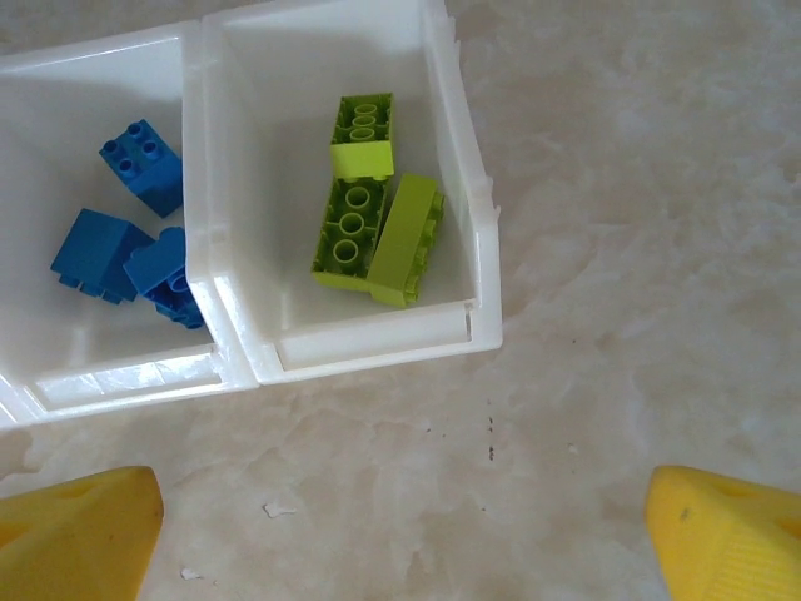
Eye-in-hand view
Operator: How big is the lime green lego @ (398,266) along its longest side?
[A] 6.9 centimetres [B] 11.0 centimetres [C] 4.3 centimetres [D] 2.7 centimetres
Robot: A
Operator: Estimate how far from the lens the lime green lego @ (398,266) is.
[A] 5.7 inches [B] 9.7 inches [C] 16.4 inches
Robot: B
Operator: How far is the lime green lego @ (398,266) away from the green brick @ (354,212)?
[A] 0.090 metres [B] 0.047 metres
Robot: B
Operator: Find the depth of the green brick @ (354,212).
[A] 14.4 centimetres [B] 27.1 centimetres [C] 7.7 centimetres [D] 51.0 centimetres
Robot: B
